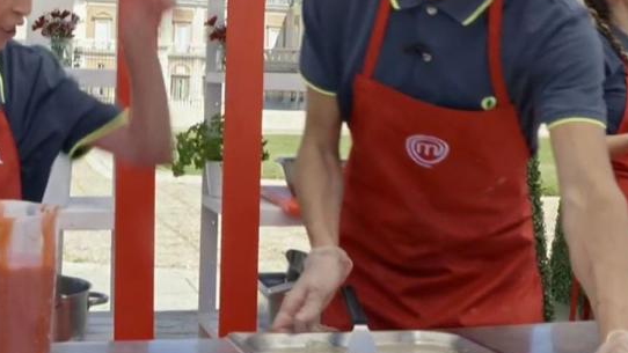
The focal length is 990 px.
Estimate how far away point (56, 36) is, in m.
4.10
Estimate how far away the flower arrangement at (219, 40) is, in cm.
429.7
